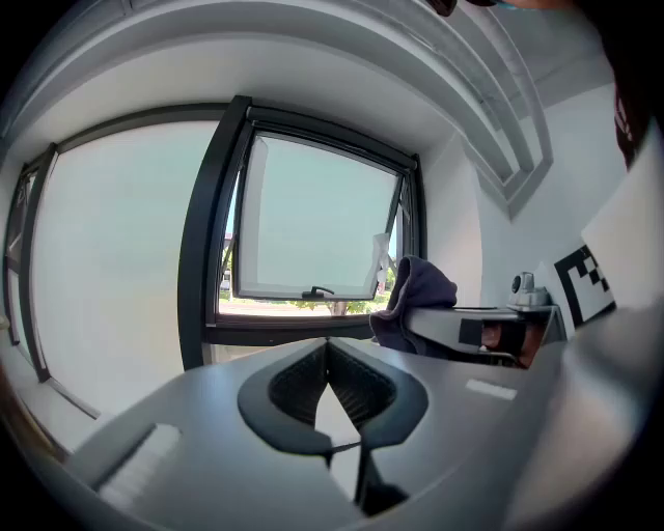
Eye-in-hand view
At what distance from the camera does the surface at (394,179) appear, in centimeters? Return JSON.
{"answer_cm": 82}
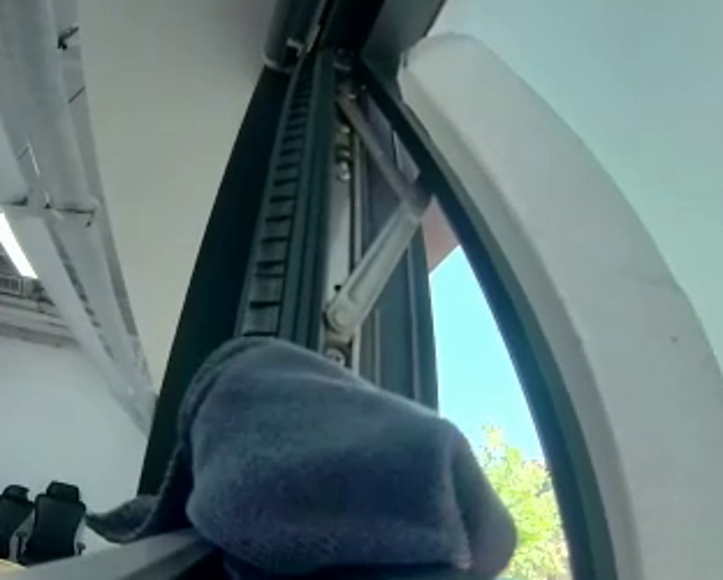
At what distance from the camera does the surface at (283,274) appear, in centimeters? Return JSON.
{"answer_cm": 16}
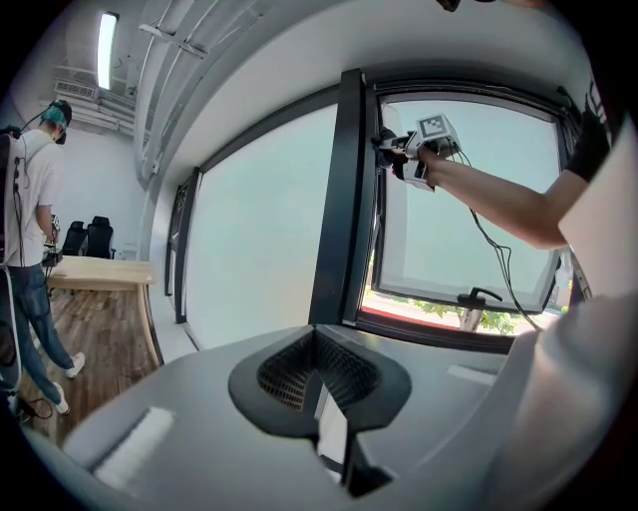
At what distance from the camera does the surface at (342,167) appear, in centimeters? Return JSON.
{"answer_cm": 35}
